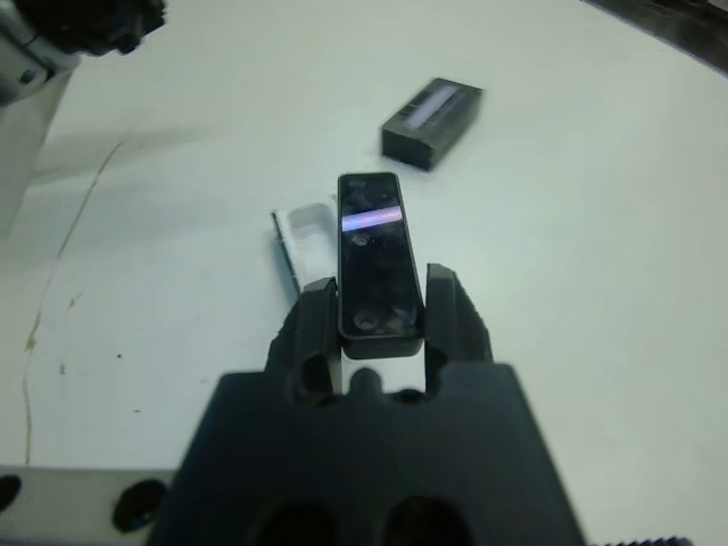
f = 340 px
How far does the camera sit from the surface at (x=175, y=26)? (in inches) 19 in
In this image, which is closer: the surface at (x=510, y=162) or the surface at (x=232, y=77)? the surface at (x=510, y=162)
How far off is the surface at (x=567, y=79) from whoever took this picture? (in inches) 16 in
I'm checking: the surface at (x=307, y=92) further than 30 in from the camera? no
